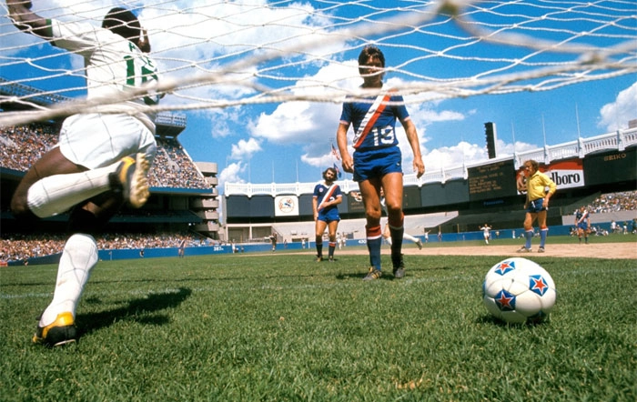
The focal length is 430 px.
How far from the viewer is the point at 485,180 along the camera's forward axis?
3894 cm

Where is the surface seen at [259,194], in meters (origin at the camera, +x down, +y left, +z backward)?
(-0.89, 7.65, -55.72)

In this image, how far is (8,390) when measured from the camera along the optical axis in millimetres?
1621

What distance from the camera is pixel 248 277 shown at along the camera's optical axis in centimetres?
573

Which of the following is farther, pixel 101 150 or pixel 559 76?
pixel 101 150

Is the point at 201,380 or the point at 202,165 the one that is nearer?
the point at 201,380

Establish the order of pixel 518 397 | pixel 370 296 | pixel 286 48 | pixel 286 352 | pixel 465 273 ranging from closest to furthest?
pixel 518 397 → pixel 286 352 → pixel 286 48 → pixel 370 296 → pixel 465 273

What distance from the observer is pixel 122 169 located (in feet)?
7.77

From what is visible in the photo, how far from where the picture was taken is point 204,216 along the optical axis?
5222 cm

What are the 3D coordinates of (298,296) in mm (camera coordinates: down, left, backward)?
(810, 165, -3604)

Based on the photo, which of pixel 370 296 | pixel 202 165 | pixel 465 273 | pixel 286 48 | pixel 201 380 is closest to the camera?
pixel 201 380

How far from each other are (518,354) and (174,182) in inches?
1748

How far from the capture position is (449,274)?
4.94 m

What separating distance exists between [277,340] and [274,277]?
3.41 meters

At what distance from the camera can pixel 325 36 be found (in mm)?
2600

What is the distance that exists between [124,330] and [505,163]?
130ft

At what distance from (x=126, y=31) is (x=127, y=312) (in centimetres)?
206

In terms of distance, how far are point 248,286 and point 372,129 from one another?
2.17m

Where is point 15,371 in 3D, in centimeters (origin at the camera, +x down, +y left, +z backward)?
(73, 130, -184)

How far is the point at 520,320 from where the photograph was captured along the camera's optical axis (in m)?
2.37

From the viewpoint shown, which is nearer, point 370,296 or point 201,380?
point 201,380

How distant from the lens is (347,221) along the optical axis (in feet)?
178

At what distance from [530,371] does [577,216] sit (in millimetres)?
31489
